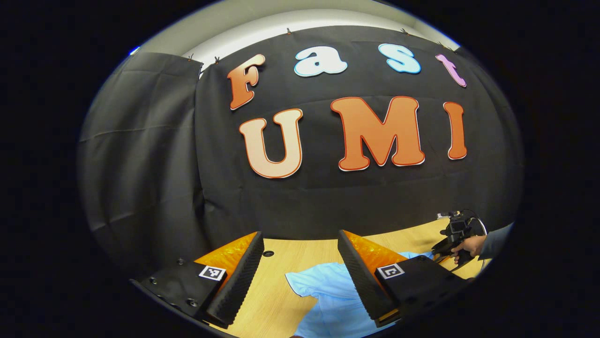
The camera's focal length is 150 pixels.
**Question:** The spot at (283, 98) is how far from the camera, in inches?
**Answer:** 23.2 inches

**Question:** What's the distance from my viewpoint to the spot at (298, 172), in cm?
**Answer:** 64.7 centimetres

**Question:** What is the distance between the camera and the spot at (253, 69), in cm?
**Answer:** 58.7 centimetres

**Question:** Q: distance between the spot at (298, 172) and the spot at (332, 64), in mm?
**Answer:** 582 millimetres

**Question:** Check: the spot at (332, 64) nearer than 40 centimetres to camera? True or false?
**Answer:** false

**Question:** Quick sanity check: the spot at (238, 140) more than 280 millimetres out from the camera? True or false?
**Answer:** true

